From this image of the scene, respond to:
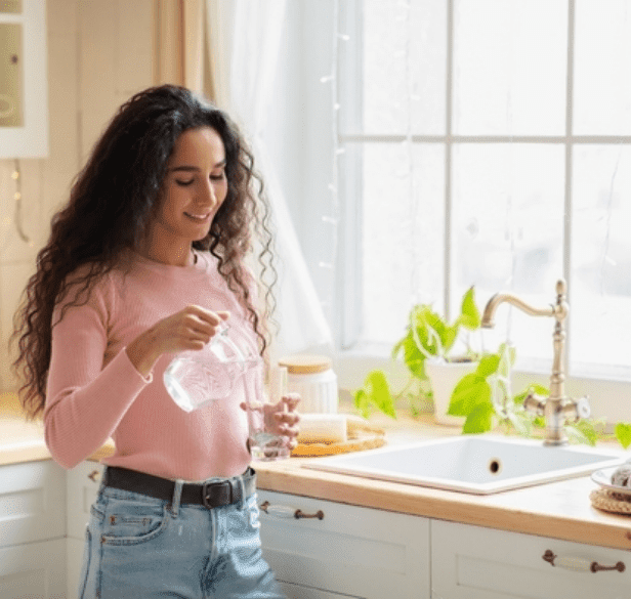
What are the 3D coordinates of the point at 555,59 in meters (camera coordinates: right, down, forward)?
(0.54, -0.54, 3.08)

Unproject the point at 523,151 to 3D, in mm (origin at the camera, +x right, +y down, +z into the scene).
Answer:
(484, -345, 3154)

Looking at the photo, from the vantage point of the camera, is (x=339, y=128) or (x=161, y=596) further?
(x=339, y=128)

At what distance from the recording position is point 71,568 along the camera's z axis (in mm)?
2969

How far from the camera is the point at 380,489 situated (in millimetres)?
2445

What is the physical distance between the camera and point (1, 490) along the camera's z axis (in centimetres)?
286

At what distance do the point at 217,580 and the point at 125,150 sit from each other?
2.37ft

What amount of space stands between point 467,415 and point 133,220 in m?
1.12

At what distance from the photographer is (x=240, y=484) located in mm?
2246

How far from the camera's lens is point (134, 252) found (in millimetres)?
2252

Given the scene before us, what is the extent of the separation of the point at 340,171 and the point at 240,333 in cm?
127

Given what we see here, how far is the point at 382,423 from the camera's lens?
315 cm

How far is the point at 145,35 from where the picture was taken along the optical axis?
3574 millimetres

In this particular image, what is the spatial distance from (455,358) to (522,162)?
1.59ft

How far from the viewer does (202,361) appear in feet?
6.82

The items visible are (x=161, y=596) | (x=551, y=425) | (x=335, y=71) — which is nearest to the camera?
(x=161, y=596)

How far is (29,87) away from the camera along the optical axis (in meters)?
3.30

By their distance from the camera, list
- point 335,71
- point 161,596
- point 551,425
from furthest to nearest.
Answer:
point 335,71
point 551,425
point 161,596

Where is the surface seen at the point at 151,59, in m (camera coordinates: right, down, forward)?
(-0.43, -0.63, 3.57)

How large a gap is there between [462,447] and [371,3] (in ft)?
3.81

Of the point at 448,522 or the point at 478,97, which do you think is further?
the point at 478,97

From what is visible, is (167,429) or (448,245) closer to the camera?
(167,429)

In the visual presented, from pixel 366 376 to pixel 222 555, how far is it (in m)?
1.26
